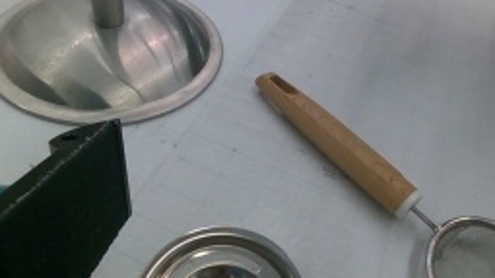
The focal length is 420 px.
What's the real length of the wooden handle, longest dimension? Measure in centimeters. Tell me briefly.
Probably 12.0 cm.

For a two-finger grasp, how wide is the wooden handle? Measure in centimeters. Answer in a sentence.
I'd say 1.9 cm.

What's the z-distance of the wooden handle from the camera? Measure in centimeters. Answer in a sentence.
It's about 23.8 cm away.

